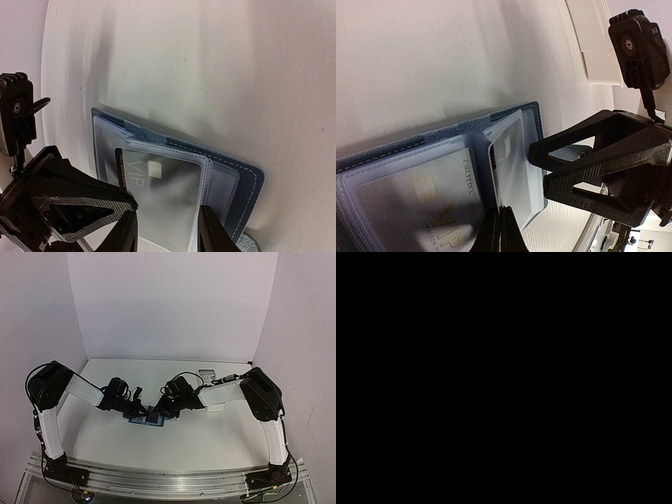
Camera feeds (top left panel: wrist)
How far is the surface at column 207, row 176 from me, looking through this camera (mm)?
It's roughly 90 millimeters from the lens.

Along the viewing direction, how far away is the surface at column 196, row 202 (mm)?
95 millimeters.

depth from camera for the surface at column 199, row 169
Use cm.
Looks like 9.1 centimeters.

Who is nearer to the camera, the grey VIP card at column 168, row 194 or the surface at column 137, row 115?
That would be the grey VIP card at column 168, row 194.

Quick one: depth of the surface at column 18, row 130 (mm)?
Depth: 98 millimeters.

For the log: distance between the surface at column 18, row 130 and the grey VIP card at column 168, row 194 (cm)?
I get 11.2 centimeters.

